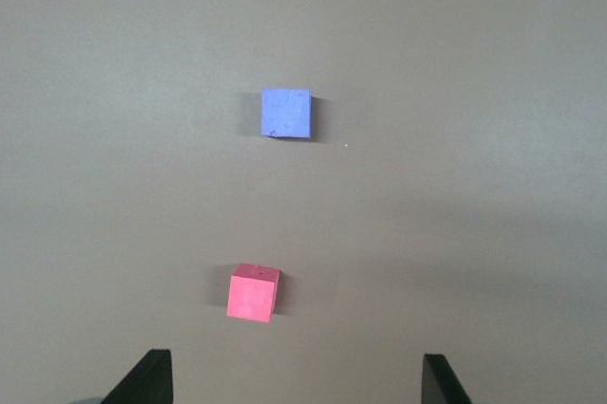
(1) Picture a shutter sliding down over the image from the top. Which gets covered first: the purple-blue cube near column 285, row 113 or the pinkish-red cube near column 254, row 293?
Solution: the purple-blue cube
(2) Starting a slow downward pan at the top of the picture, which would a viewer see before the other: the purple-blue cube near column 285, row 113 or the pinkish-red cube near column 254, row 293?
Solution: the purple-blue cube
